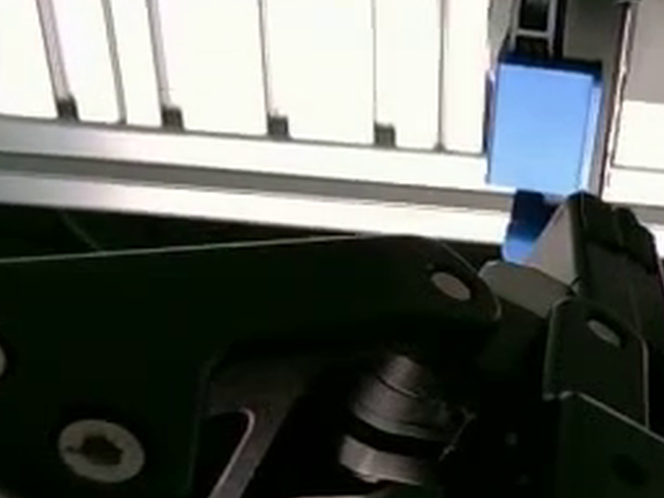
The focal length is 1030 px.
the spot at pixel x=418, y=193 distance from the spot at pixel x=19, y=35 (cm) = 15.3
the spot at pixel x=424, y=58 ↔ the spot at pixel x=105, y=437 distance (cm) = 30.0
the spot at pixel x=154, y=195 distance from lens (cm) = 41.5
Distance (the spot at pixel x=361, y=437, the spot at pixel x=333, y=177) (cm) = 28.7
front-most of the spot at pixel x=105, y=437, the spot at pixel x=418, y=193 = spot at pixel x=105, y=437
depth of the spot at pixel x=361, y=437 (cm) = 11.6
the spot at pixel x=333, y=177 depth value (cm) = 39.9
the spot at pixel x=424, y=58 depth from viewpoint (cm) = 36.5
